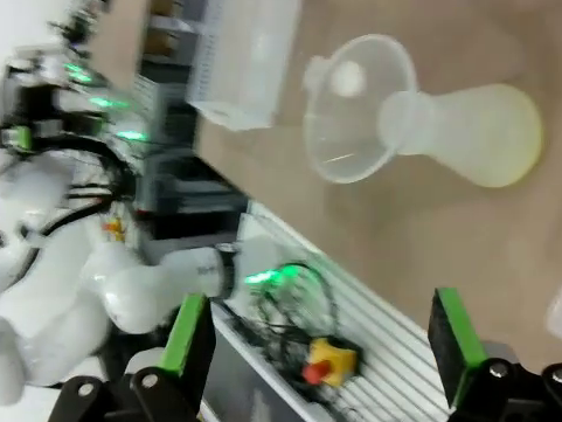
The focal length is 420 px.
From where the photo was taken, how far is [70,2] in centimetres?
371.3

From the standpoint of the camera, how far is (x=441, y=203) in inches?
18.20

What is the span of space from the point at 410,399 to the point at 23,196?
0.75 metres

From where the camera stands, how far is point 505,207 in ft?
1.30

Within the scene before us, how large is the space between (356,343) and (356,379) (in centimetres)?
7.8

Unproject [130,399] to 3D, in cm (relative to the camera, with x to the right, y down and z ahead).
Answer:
(-3.7, 4.6, 9.3)

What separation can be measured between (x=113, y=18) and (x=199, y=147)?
131.0cm

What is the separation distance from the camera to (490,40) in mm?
389

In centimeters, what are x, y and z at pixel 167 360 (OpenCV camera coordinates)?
(-3.0, 3.9, 10.4)

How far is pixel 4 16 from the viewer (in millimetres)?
3349

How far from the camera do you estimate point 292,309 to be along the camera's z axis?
36.82 inches

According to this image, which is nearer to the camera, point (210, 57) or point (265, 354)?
point (210, 57)

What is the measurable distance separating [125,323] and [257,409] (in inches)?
17.90

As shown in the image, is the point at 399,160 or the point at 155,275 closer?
the point at 399,160

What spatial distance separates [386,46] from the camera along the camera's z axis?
0.834 feet

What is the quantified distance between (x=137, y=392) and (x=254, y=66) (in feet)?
2.05

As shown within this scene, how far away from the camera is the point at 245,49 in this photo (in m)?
0.81

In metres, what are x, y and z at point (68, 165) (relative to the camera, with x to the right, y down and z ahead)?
(-0.370, -0.075, 0.670)

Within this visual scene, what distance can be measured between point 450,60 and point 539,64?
111 mm

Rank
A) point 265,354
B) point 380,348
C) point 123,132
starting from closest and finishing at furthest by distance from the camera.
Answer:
point 380,348
point 265,354
point 123,132

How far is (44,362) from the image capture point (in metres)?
0.71

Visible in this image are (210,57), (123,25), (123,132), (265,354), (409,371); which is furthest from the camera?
(123,132)

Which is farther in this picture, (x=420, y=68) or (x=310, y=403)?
(x=310, y=403)
